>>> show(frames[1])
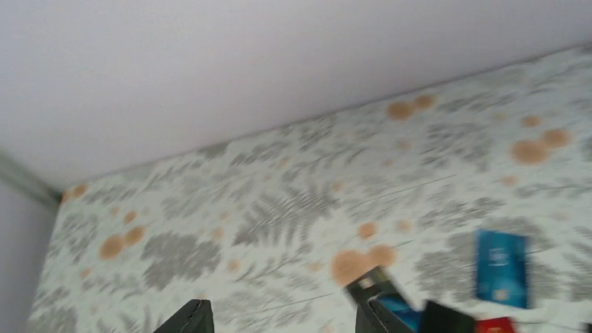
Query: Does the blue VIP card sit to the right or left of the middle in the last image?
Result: right
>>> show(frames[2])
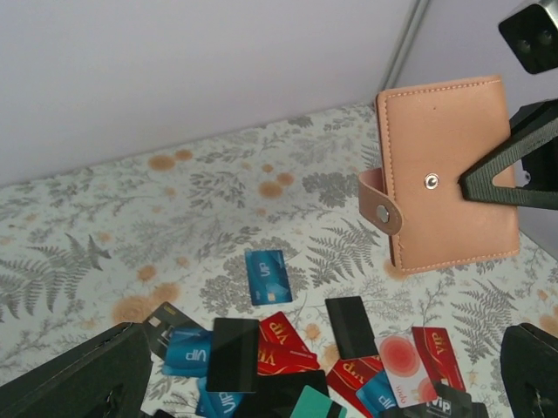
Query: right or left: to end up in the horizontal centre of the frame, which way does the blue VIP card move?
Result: right
